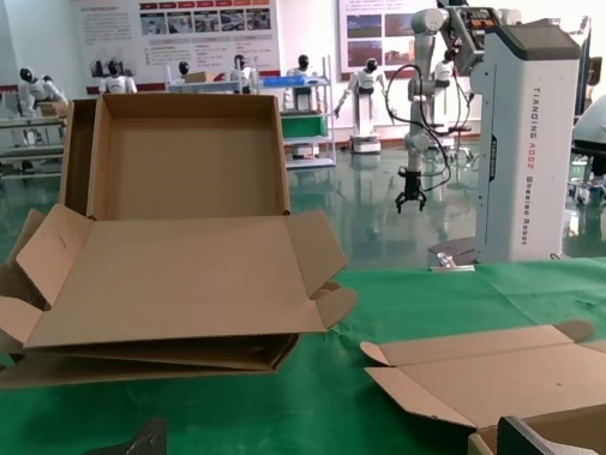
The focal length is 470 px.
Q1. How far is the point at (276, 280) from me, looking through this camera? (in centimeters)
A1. Approx. 48.0 cm

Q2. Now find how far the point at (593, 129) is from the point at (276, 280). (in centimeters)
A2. Approx. 400.4 cm

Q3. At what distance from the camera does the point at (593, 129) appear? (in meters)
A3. Approx. 3.652 m

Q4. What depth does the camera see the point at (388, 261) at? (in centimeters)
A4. Approx. 301.6 cm

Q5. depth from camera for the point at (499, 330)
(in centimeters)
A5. Approx. 55.2 cm

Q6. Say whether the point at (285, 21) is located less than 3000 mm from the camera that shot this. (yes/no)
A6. No

